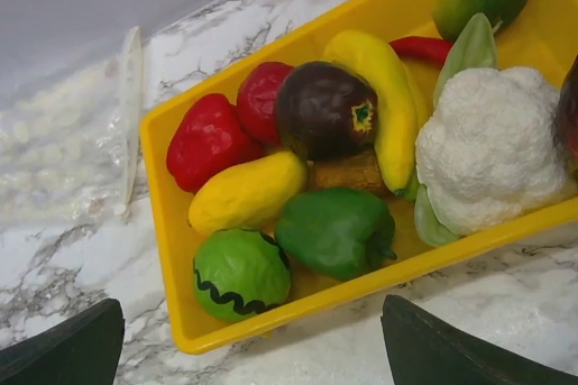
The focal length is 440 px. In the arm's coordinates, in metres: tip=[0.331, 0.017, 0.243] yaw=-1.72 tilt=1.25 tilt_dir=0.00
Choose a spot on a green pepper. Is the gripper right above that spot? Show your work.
Green pepper: at (337, 229)
Going straight down, the gripper lands at: (380, 362)
Offset right in the image ≈ -0.009 m
Offset up in the image ≈ 0.086 m
Image right, in the arm's axes = (cos(yaw), sin(yaw)) = (cos(-1.72), sin(-1.72)) = (-0.149, -0.989)
Image up, in the arm's axes = (-sin(yaw), cos(yaw)) = (0.989, -0.149)
Move = offset right × image right + offset up × image up = -0.009 × (-0.149, -0.989) + 0.086 × (0.989, -0.149) = (0.086, -0.004) m
Goal = tip + move = (0.331, 0.017) + (0.086, -0.004) = (0.417, 0.013) m
Distance to move = √(0.086² + (-0.004)²) = 0.086 m
Lined up (within 0.02 m)? 0.086 ≥ 0.02, so no
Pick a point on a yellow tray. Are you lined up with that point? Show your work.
Yellow tray: at (563, 12)
Going straight down, the gripper lands at: (380, 362)
Offset right in the image ≈ 0.165 m
Offset up in the image ≈ 0.231 m
Image right, in the arm's axes = (cos(yaw), sin(yaw)) = (cos(-1.72), sin(-1.72)) = (-0.149, -0.989)
Image up, in the arm's axes = (-sin(yaw), cos(yaw)) = (0.989, -0.149)
Move = offset right × image right + offset up × image up = 0.165 × (-0.149, -0.989) + 0.231 × (0.989, -0.149) = (0.204, -0.198) m
Goal = tip + move = (0.331, 0.017) + (0.204, -0.198) = (0.535, -0.181) m
Distance to move = √(0.204² + (-0.198)²) = 0.284 m
Lined up (within 0.02 m)? 0.284 ≥ 0.02, so no
